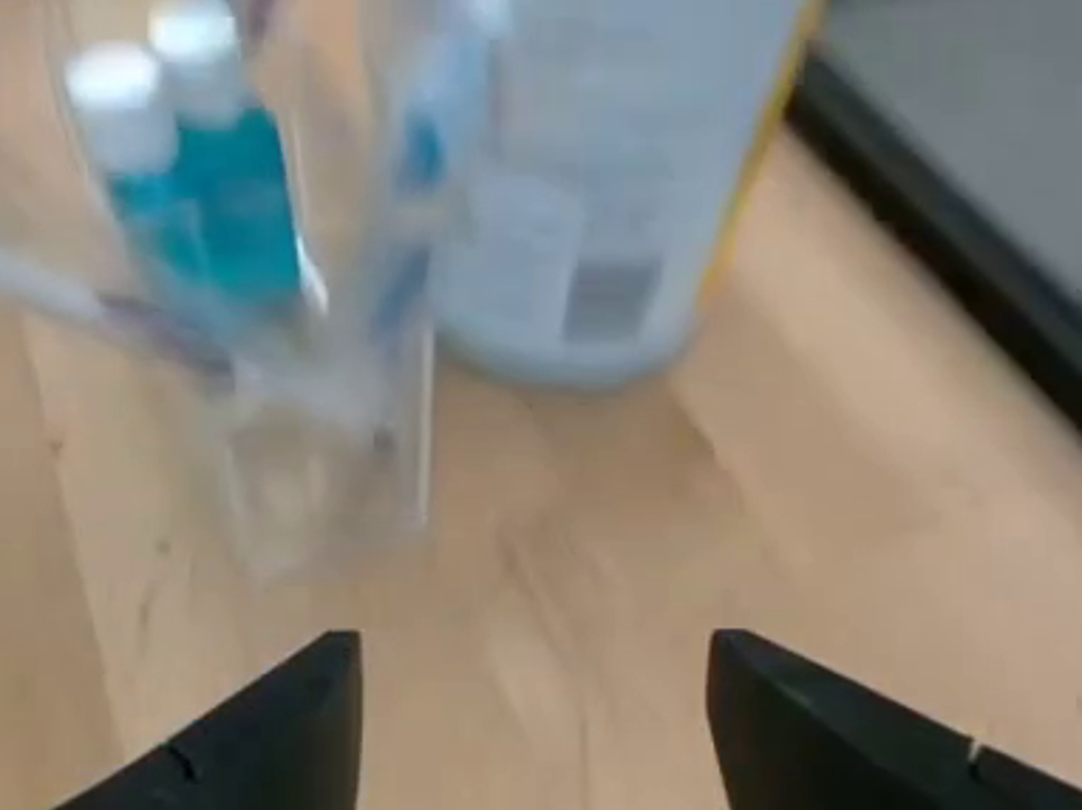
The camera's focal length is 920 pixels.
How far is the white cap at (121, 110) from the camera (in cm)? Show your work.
Actual size ≈ 2.1 cm
Edges: (76, 122), (164, 99)
Size in the image = √((164 − 76)² + (122 − 99)²) = 91 px
Distance from the camera = focal length × actual size / size in the image = 920 × 2.1 / 91 = 21.2 cm
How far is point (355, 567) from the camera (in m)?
0.255
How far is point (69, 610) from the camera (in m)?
0.245
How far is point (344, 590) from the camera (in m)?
0.251
